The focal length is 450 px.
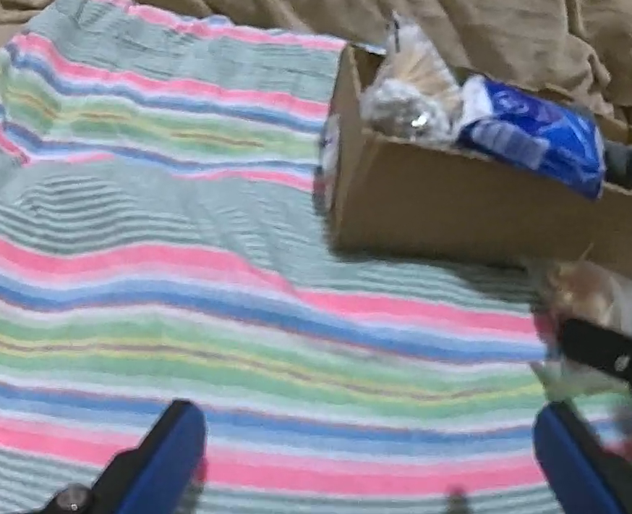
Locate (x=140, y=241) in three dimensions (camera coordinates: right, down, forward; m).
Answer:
(-0.078, -0.008, 0.186)

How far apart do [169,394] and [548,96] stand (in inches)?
11.89

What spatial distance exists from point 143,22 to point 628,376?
0.396m

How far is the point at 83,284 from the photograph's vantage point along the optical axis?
7.15 inches

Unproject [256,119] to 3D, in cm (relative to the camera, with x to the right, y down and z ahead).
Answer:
(-4.2, -9.5, 29.6)

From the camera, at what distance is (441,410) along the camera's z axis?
16.6 centimetres

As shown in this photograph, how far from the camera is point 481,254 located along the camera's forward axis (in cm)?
22.0

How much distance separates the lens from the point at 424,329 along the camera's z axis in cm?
19.2

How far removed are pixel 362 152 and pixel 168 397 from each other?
122 millimetres

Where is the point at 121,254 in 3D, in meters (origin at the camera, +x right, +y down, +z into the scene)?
(-0.087, -0.002, 0.185)

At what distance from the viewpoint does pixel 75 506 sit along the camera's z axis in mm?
70

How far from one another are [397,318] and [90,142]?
0.727 ft

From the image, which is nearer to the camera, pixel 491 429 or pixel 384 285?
pixel 491 429

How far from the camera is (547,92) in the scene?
0.273 m

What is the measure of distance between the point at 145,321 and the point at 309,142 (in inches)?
7.07

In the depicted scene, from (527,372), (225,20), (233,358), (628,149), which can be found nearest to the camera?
(233,358)

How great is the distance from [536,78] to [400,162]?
1.013 ft

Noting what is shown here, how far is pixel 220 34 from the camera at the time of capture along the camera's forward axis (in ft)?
1.102

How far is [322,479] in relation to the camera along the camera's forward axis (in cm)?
13.7

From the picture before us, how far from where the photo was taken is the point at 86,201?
201 mm

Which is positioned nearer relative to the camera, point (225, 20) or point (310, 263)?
point (310, 263)

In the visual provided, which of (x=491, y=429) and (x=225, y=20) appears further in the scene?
(x=225, y=20)

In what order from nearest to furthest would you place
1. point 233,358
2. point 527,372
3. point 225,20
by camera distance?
point 233,358, point 527,372, point 225,20
